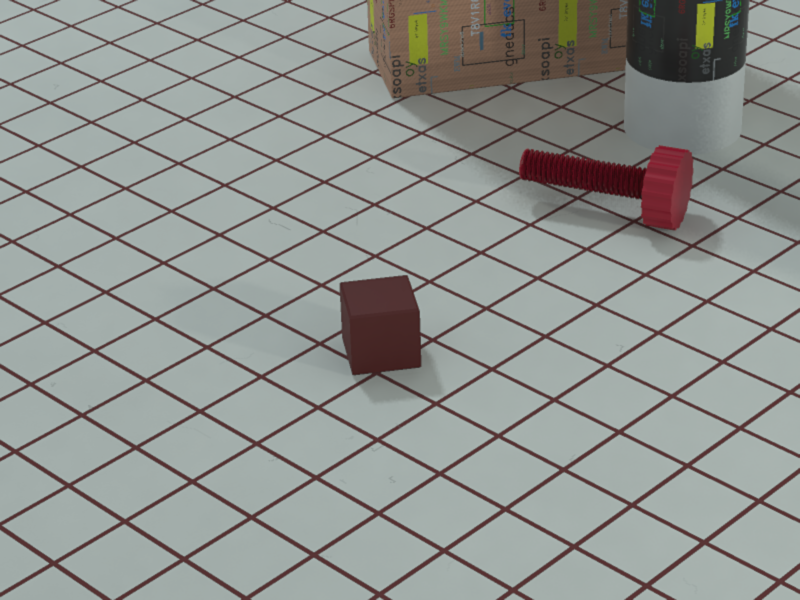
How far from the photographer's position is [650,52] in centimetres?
106.7

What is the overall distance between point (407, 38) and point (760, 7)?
0.229 m

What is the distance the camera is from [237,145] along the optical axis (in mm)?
1110

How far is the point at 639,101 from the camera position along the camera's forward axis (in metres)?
1.086

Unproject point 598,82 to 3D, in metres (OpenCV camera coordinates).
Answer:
(0.106, -0.117, 1.161)

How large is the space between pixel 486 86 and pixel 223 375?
0.980 feet

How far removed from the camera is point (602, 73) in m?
1.170

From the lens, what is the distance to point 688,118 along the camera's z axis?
107.7 cm

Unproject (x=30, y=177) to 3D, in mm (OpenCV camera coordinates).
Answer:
(-185, -61, 1087)

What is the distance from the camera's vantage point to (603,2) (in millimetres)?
1147

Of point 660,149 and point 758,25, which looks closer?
point 660,149

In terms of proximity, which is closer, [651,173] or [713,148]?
[651,173]

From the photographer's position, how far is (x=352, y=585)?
2.642ft

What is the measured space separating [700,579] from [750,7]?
52.0cm

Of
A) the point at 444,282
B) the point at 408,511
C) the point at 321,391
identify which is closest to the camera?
the point at 408,511

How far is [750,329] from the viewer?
3.109 ft

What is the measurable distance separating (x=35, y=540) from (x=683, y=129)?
0.414 m
